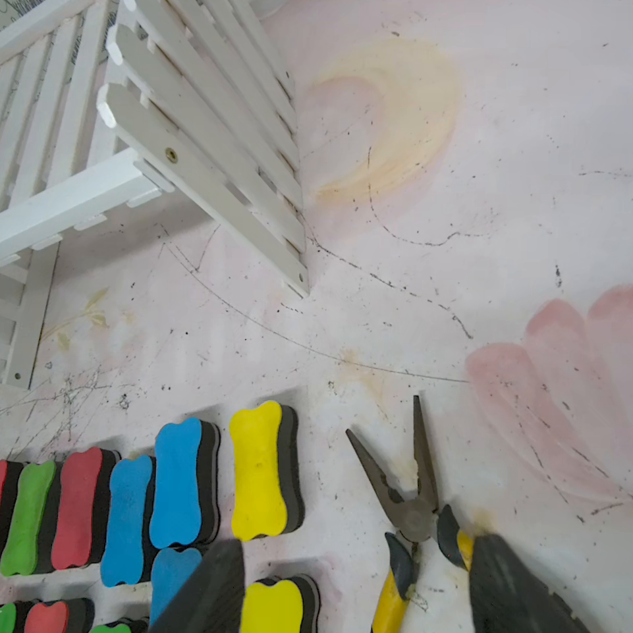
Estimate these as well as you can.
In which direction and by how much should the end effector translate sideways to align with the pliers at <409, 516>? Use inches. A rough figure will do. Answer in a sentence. The off-center distance of the pliers at <409, 516> from the gripper centerline is 1 inch to the right.
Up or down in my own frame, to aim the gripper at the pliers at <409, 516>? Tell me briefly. It's down.
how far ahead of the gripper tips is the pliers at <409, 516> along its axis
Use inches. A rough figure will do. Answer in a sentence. The axial distance from the jaws to the pliers at <409, 516> is 4 inches.
